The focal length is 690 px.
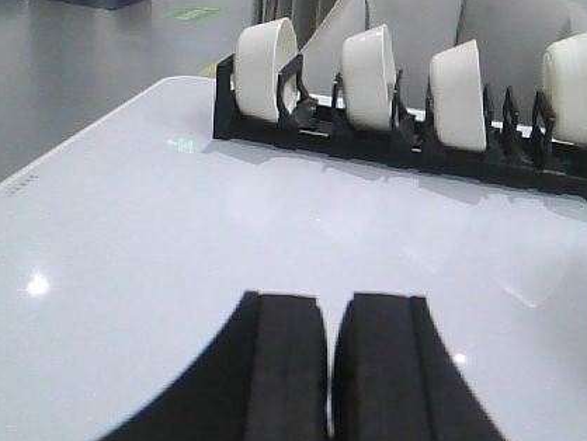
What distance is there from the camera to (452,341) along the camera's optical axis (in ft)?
1.444

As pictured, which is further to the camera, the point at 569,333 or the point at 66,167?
the point at 66,167

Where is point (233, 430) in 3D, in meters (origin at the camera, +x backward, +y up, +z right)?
(-0.080, -0.024, -0.007)

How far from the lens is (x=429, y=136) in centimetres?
68.8

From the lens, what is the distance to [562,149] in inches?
26.81

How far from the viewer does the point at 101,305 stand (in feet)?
1.453

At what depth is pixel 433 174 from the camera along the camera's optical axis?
2.264ft

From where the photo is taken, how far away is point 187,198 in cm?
58.9

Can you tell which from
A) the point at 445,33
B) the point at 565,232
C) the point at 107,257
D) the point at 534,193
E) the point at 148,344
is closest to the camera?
the point at 148,344

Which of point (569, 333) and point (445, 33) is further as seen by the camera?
point (445, 33)

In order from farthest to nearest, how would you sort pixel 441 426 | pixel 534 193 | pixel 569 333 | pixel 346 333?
pixel 534 193 → pixel 569 333 → pixel 346 333 → pixel 441 426

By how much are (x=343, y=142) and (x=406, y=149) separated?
0.065 m

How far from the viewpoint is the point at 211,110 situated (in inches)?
31.78

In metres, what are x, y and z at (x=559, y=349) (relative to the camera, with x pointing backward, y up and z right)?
(-0.443, -0.083, 0.172)

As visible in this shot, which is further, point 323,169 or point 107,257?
point 323,169

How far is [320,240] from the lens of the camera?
1.789 ft

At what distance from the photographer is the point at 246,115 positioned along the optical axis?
2.343ft

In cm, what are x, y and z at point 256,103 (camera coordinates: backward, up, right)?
(-70.1, 12.0, -3.8)

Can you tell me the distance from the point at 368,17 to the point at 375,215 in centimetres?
48.5

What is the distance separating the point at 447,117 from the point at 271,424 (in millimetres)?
609

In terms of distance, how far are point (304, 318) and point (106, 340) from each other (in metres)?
0.329

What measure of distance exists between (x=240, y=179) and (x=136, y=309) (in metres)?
0.224

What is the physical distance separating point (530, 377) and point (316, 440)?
0.368m
